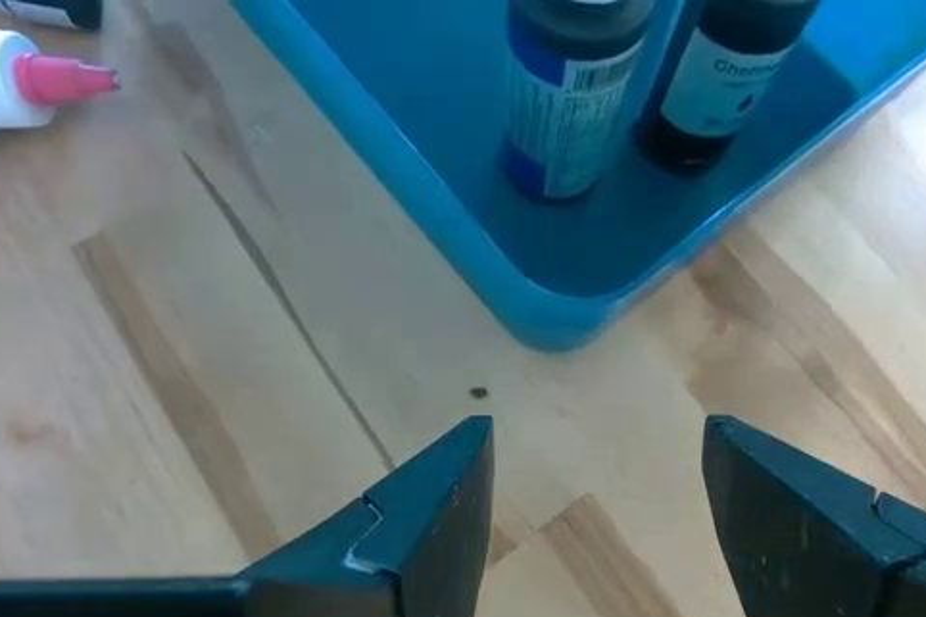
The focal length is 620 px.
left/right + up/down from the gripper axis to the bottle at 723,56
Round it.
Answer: right: 3cm, up: 7cm
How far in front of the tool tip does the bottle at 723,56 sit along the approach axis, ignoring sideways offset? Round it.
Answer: 9cm
